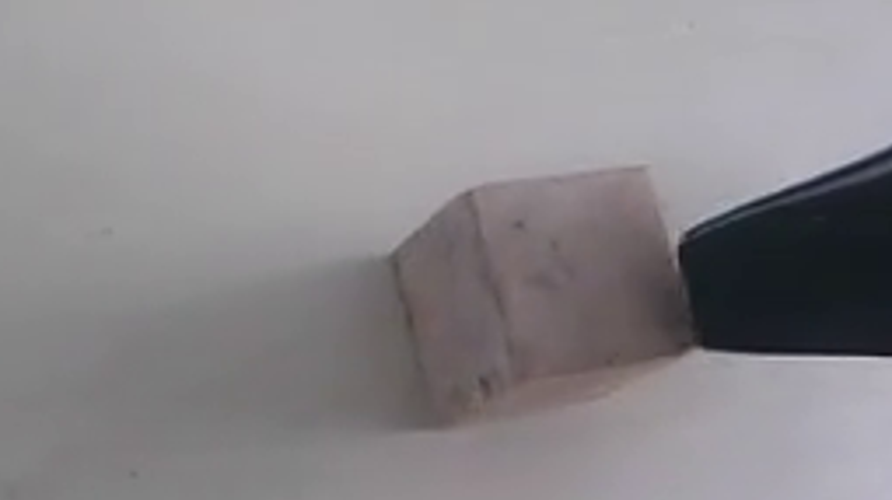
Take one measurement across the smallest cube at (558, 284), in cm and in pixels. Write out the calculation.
Actual size ≈ 5.5 cm
Edges: (409, 326), (672, 253)
Size in pixels = √((672 − 409)² + (326 − 253)²) = 273 px
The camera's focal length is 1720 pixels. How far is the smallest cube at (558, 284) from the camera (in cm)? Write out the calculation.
Depth = focal length × actual size / size in pixels = 1720 × 5.5 / 273 = 34.7 cm
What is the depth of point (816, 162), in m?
0.398
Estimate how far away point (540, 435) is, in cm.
36.3
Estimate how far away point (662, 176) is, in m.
0.385
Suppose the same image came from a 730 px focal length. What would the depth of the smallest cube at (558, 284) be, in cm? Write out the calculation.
Depth = focal length × actual size / size in pixels = 730 × 5.5 / 273 = 14.7 cm
